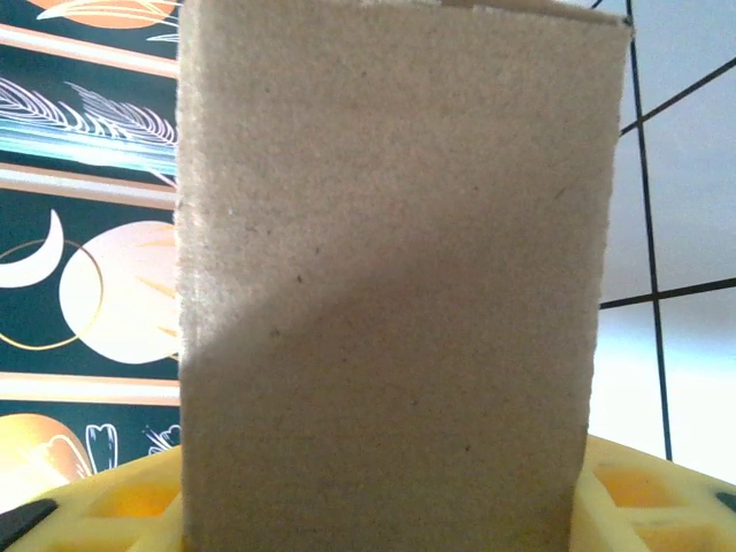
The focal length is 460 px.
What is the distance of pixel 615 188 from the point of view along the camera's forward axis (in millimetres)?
266

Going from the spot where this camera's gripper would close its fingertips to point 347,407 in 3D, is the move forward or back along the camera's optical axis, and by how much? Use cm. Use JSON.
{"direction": "back", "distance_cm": 3.3}

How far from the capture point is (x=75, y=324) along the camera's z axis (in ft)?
2.497

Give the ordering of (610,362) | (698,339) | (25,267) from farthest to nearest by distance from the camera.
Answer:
(25,267)
(610,362)
(698,339)

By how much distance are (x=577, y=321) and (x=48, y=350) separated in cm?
88.6

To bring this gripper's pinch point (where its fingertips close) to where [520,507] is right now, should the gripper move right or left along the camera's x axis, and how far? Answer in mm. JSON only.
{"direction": "right", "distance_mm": 20}

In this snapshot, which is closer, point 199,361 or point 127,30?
point 199,361

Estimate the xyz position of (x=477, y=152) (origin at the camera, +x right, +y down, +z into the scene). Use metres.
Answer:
(0.014, -0.016, 0.057)

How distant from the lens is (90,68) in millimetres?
614

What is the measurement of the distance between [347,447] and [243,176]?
0.038 metres

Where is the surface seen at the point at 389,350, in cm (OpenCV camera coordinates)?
(0.3, 0.9, 6.0)

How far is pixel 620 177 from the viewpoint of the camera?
10.39 inches

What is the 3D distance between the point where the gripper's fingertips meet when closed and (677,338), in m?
0.194

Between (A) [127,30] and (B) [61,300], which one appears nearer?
(A) [127,30]

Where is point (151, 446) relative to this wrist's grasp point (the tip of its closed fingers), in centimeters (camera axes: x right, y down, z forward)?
(-36.6, 24.5, 66.5)

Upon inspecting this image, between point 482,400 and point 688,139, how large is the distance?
23.2 centimetres

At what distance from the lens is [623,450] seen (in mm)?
75

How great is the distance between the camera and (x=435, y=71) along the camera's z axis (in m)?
0.055

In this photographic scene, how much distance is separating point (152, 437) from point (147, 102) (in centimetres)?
54.2

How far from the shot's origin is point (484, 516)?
2.51 inches

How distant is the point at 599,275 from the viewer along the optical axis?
0.061 metres

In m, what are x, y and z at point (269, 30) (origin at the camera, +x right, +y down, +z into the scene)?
(-0.012, -0.030, 0.053)

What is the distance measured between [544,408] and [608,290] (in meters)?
0.234

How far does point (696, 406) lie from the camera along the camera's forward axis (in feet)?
0.675

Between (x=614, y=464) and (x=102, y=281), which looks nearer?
(x=614, y=464)

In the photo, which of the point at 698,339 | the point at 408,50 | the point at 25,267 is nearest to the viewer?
the point at 408,50

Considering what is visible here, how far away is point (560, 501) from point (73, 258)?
900 mm
